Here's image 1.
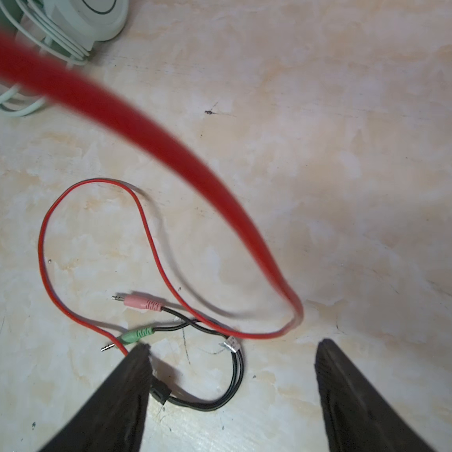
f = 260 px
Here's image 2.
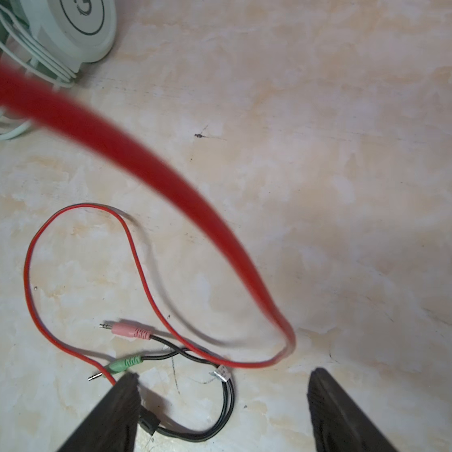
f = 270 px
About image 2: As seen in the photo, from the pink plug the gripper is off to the right.
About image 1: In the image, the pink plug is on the left.
